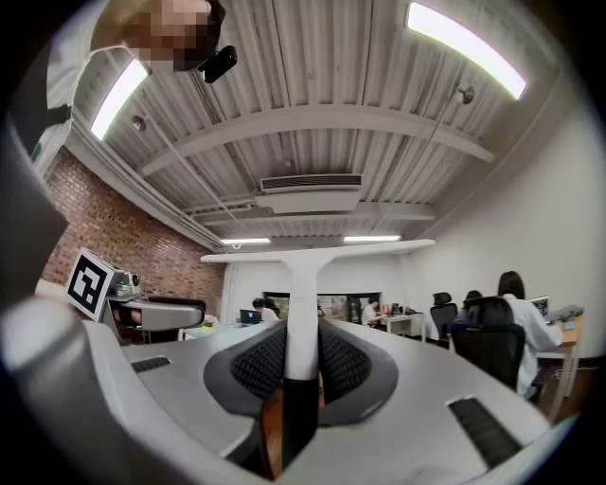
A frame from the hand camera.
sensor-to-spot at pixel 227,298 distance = 4.2 m.
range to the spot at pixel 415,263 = 3.4 m.
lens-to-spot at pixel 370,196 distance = 2.7 m.
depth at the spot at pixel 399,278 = 3.9 m.
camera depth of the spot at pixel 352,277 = 4.1 m.
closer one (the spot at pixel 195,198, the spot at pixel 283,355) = The spot at pixel 283,355.
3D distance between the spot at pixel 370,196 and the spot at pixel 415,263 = 2.4 m.
